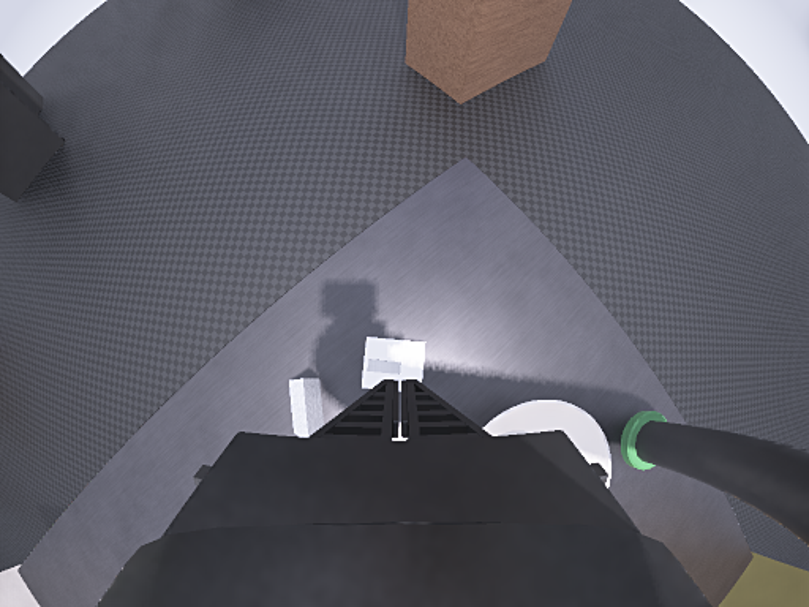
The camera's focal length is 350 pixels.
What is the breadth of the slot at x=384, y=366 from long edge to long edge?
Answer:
1.5 cm
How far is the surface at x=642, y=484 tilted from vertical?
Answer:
90 degrees
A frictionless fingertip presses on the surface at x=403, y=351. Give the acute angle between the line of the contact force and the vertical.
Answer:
0 degrees
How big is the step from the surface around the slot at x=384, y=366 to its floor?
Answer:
0.8 cm
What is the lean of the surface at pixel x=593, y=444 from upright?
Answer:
22 degrees
